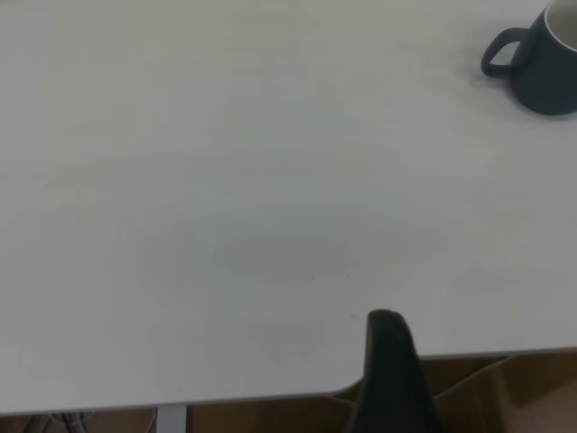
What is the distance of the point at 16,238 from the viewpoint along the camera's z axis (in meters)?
0.50

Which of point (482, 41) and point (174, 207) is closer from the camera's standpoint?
point (174, 207)

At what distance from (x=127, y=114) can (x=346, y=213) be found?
245mm

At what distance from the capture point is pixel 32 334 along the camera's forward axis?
1.535 feet

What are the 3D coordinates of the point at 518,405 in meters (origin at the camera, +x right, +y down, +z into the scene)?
(0.530, 0.432, 1.319)

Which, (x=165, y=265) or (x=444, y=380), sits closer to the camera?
(x=165, y=265)

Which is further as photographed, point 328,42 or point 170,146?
point 328,42

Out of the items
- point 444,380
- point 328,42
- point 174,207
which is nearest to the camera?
point 174,207

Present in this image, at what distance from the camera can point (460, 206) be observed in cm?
52.5

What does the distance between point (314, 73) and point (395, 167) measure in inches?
5.48

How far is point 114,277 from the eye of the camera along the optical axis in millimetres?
489

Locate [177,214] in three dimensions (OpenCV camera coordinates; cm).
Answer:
(-11.0, -0.8, 51.6)

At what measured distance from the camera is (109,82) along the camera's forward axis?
0.58 metres

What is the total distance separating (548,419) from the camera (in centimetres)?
130.5

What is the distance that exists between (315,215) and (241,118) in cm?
13.2

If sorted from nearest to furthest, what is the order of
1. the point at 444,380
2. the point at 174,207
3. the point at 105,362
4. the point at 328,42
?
1. the point at 105,362
2. the point at 174,207
3. the point at 328,42
4. the point at 444,380

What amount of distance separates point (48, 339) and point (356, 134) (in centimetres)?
33.9

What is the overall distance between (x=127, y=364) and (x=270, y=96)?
298 mm

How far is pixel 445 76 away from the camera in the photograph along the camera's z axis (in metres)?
0.59

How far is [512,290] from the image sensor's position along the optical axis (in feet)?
1.61

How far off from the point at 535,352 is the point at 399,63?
1.053 feet

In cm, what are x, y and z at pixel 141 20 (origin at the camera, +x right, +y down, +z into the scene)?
(-16.9, -22.5, 61.7)

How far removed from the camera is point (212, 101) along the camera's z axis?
0.57m
